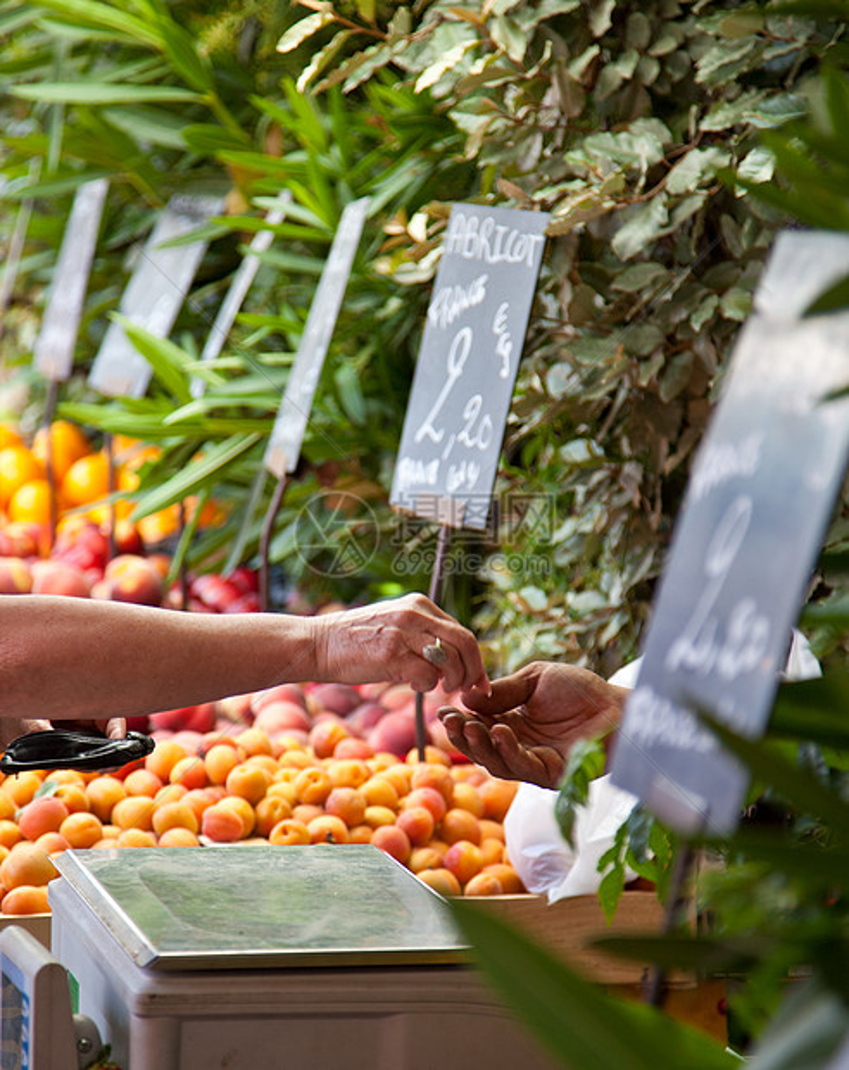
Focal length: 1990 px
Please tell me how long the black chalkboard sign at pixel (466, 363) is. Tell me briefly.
Best guess, 0.29 metres.
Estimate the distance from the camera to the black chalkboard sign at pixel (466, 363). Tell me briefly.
I'd say 1.85 metres.
